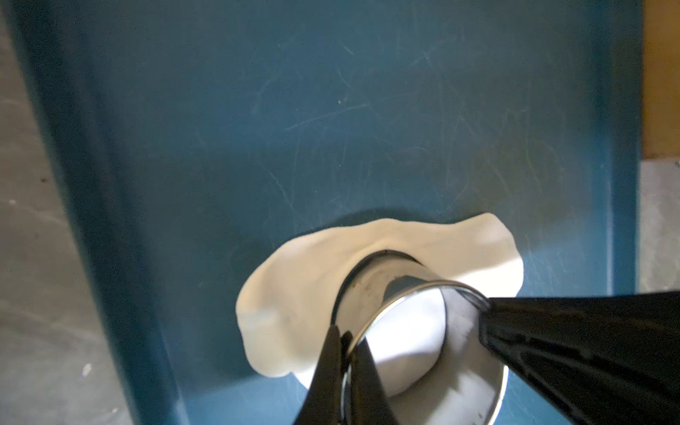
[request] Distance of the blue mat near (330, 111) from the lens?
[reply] 0.109 meters
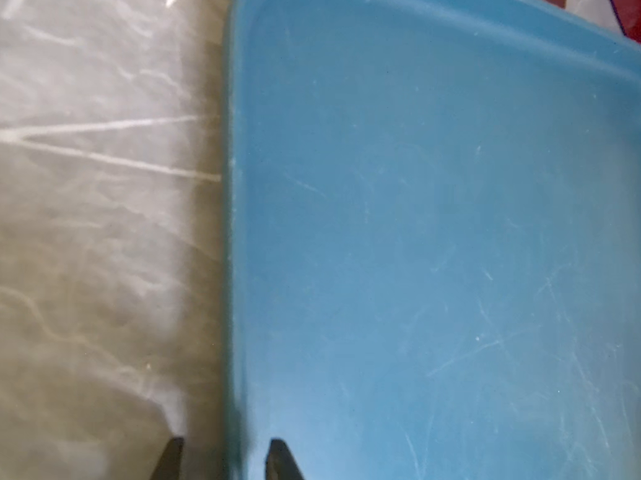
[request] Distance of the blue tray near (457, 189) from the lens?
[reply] 0.155 meters
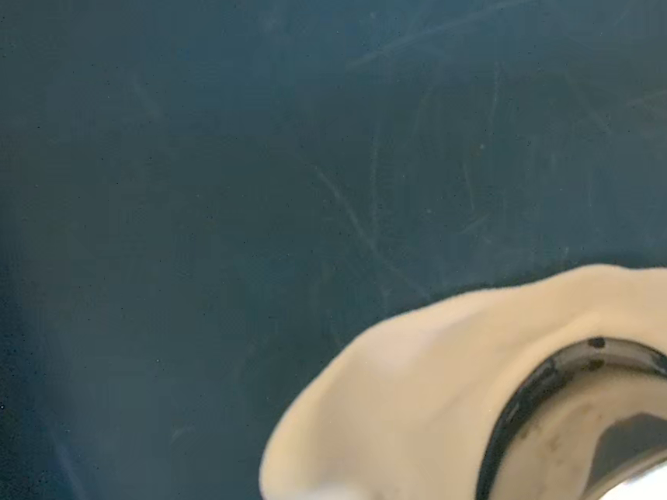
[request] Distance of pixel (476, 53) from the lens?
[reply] 0.108 meters
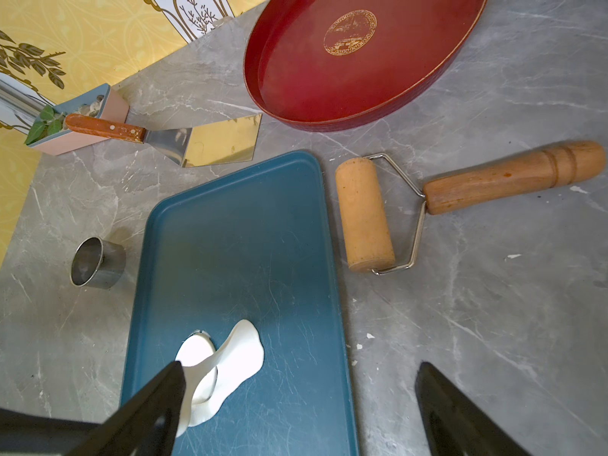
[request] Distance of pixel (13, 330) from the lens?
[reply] 0.434 meters
